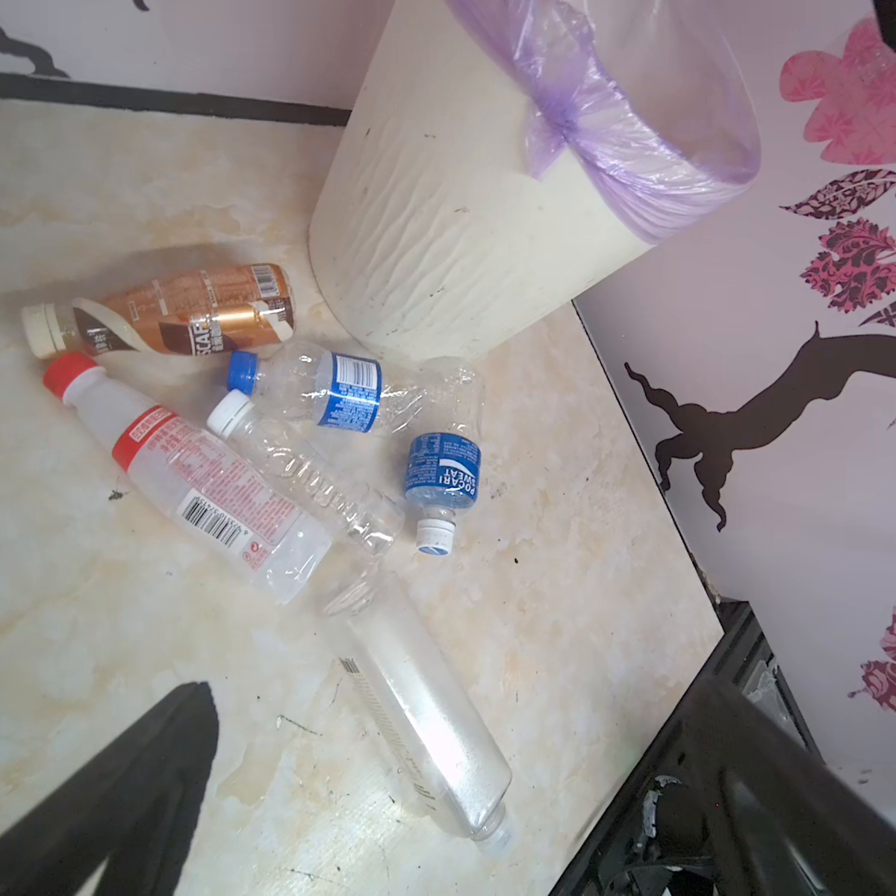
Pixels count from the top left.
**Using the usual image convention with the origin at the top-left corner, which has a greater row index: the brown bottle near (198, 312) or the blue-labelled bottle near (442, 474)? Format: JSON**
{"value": "the blue-labelled bottle"}

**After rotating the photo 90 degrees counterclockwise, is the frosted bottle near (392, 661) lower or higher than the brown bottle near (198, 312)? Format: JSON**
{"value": "higher"}

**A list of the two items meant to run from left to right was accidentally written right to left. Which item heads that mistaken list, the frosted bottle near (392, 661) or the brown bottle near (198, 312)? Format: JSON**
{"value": "the frosted bottle"}

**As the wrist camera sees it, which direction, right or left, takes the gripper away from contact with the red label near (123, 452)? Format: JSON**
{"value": "right"}

